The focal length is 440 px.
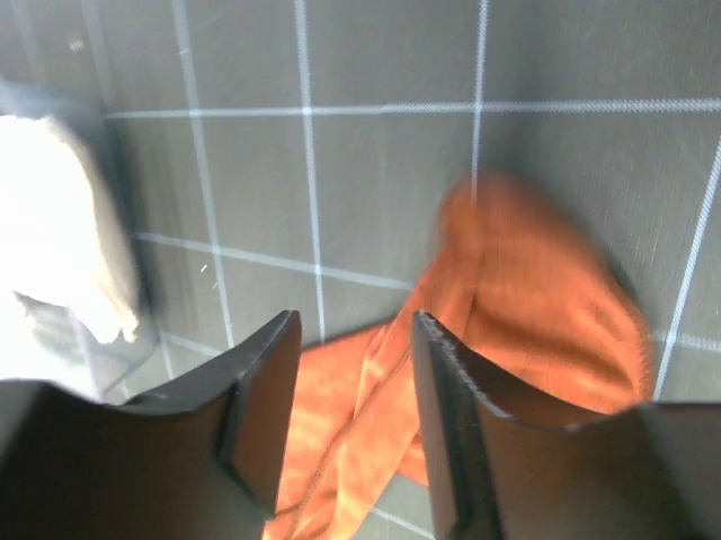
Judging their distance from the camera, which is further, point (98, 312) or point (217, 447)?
point (98, 312)

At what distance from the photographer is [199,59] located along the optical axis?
0.307 metres

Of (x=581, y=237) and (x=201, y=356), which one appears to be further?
(x=201, y=356)

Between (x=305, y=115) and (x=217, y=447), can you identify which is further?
(x=305, y=115)

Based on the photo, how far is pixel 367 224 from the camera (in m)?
0.282

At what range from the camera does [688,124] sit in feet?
0.605

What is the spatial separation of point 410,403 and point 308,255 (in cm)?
12.7

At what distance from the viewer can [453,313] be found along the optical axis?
25.5 centimetres

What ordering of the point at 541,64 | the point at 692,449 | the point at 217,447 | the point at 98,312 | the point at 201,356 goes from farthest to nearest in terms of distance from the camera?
1. the point at 201,356
2. the point at 98,312
3. the point at 541,64
4. the point at 217,447
5. the point at 692,449

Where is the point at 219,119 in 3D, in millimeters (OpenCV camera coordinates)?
(-103, -108, 317)

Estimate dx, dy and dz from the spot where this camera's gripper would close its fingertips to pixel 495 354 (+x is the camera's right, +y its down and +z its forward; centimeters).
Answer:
(8.0, 3.2, 10.7)

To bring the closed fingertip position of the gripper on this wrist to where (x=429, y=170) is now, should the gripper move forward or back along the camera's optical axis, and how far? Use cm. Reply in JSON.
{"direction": "forward", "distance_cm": 10.0}

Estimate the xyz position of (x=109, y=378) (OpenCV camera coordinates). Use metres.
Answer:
(-0.240, 0.104, 0.415)

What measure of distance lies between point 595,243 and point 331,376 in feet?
0.693

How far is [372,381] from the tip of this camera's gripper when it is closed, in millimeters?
186

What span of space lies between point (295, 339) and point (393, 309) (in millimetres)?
162

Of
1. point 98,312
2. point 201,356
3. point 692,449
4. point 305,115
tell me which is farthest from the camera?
point 201,356

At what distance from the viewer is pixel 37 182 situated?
13.09 inches

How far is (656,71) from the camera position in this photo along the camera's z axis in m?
0.184

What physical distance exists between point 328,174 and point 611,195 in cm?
16.2

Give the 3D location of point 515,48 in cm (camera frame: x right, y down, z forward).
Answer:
(7.3, -10.5, 20.7)

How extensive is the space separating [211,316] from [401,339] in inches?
7.70

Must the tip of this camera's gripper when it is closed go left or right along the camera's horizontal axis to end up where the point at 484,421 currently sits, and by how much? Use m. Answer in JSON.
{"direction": "right", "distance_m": 0.021}

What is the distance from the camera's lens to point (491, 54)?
213 millimetres

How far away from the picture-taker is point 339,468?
0.352 meters

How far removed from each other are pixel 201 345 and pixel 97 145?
19.9 cm

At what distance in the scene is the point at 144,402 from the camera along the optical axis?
0.068m
